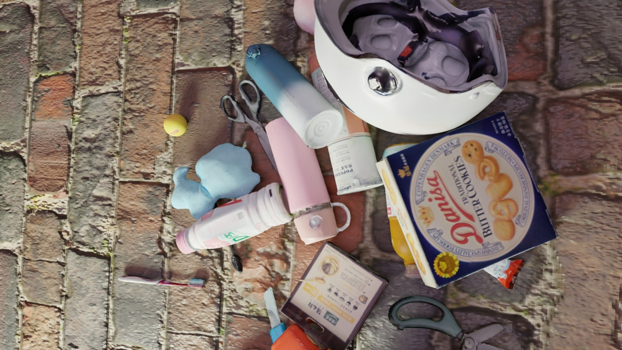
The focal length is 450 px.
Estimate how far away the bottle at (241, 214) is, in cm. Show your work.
Edge pixels: (177, 246), (286, 200)
Actual span across the view ≈ 19.3 cm
Span in pixels = √((286 - 177)² + (246 - 200)²) = 118 px
Depth = focal length × actual span / span in pixels = 450 × 19.3 / 118 = 73.6 cm
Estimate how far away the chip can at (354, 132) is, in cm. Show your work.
Edge pixels: (313, 53), (344, 194)
Actual span across the view ≈ 21.9 cm
Span in pixels = √((344 - 313)² + (194 - 53)²) = 144 px
Depth = focal length × actual span / span in pixels = 450 × 21.9 / 144 = 68.4 cm
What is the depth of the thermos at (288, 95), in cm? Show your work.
Edge pixels: (246, 51), (334, 140)
Actual span across the view ≈ 18.8 cm
Span in pixels = √((334 - 246)² + (140 - 51)²) = 125 px
Depth = focal length × actual span / span in pixels = 450 × 18.8 / 125 = 67.7 cm
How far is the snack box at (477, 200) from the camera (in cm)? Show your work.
Edge pixels: (401, 227), (531, 173)
Actual span across the view ≈ 18.6 cm
Span in pixels = √((531 - 401)² + (227 - 173)²) = 141 px
Depth = focal length × actual span / span in pixels = 450 × 18.6 / 141 = 59.4 cm
